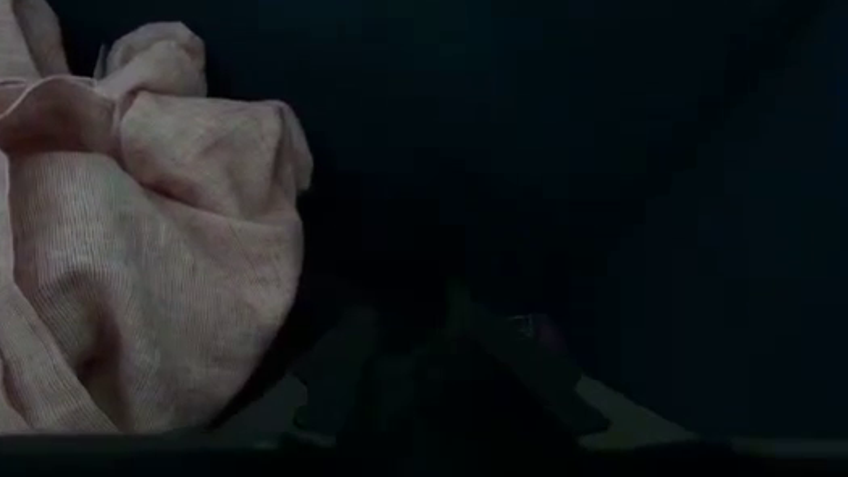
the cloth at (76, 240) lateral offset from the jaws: left 10.1 centimeters
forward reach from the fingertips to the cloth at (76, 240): 5.8 centimeters
